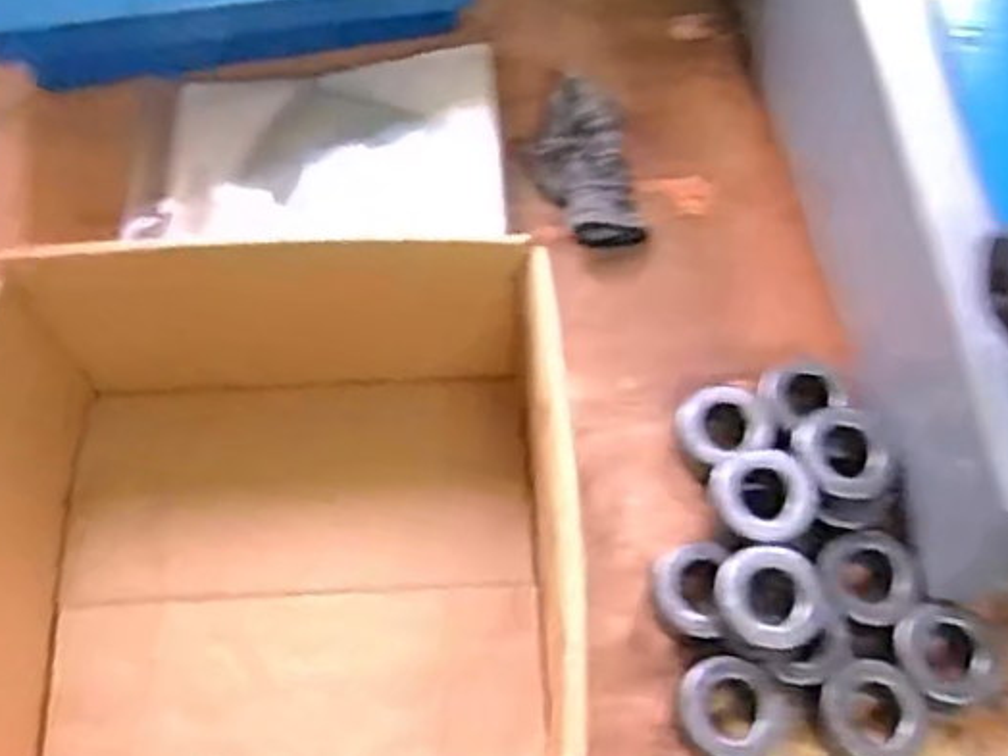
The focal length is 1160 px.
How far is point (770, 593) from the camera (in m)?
0.686
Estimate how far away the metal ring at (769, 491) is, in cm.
71.8
